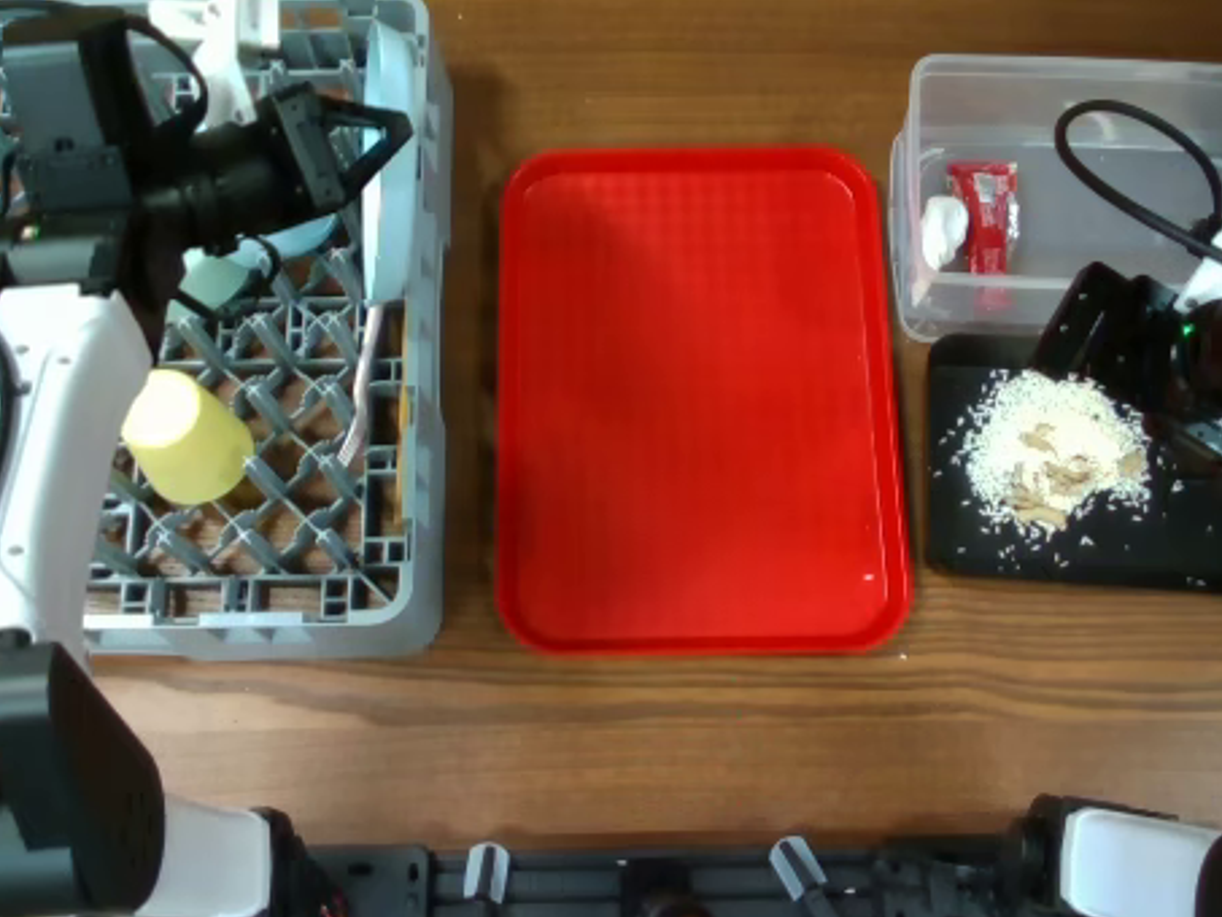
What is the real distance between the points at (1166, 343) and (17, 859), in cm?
57.3
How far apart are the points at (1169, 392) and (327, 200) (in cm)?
45.1
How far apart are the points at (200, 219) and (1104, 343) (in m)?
0.48
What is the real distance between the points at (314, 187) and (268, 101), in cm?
4.9
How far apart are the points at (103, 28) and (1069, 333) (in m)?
0.52
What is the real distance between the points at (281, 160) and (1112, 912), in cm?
57.7
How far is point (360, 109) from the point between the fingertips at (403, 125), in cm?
3.4
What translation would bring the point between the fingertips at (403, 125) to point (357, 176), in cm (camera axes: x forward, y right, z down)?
-3.7, -2.0, 3.9
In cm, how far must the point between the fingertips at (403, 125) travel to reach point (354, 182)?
6.2
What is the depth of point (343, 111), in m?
0.69
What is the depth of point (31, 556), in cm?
44.4
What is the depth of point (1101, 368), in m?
0.66
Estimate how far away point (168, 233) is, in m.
0.58
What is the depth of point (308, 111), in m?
0.65
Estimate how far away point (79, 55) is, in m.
0.55
